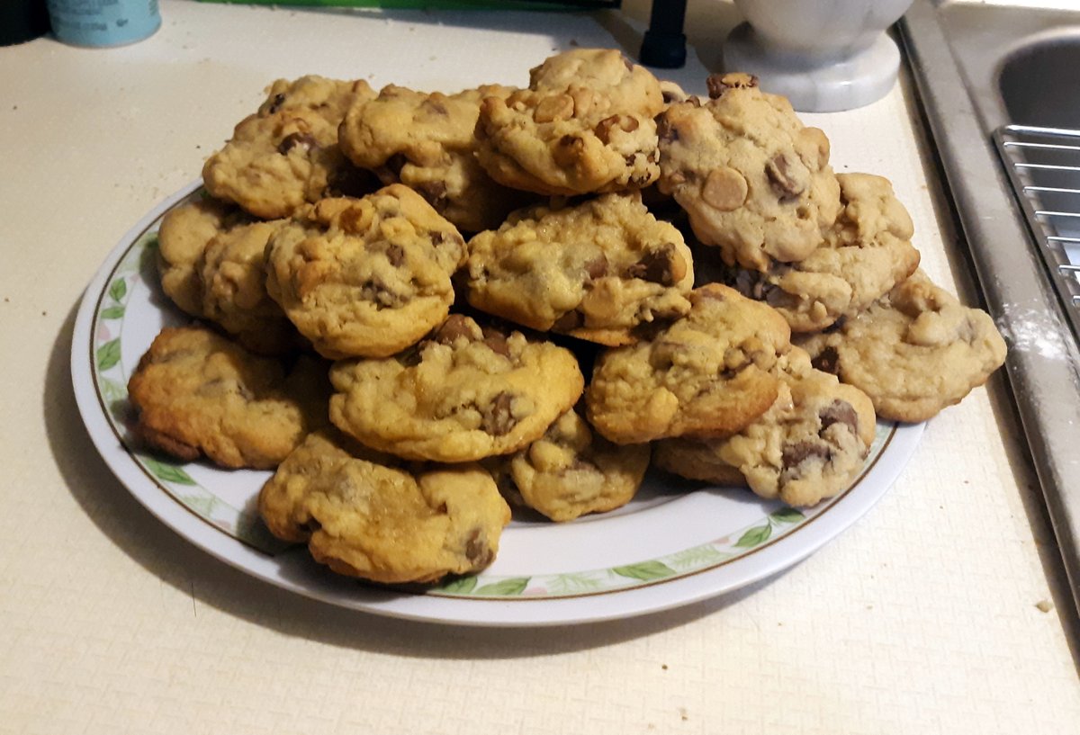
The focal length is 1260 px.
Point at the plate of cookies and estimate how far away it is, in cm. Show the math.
Position in the image: (518, 346)
Endpoints: (71, 360), (998, 334)
Size in the image = sqrt((998 - 71)^2 + (360 - 334)^2) = 927 px
Actual size ≈ 29.0 cm
Distance from the camera = focal length * actual size / size in the image = 1260 * 29.0 / 927 = 39.4 cm
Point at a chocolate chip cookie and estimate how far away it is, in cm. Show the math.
Position in the image: (455, 394)
Endpoints: (330, 409), (583, 381)
Size in the image = sqrt((583 - 330)^2 + (409 - 381)^2) = 255 px
Actual size ≈ 7.6 cm
Distance from the camera = focal length * actual size / size in the image = 1260 * 7.6 / 255 = 37.6 cm
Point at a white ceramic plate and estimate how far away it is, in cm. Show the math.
Position in the image: (531, 552)
Endpoints: (85, 410), (810, 552)
Size in the image = sqrt((810 - 85)^2 + (552 - 410)^2) = 739 px
Actual size ≈ 22.2 cm
Distance from the camera = focal length * actual size / size in the image = 1260 * 22.2 / 739 = 37.9 cm
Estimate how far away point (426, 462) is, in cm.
37.9
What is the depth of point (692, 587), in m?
0.363
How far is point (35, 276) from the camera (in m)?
0.520
